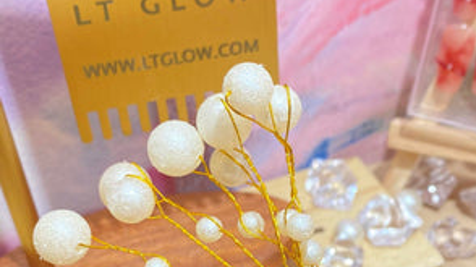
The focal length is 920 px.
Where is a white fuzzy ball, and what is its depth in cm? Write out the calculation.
Location: (250, 89)
Opposite edges: (238, 63), (264, 122)
Size in pixels = √((264 - 238)² + (122 - 63)²) = 64 px
Actual size ≈ 1.3 cm
Depth = focal length × actual size / size in pixels = 920 × 1.3 / 64 = 18.7 cm
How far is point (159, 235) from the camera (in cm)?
28.3
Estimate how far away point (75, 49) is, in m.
0.242
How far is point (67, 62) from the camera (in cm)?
24.4
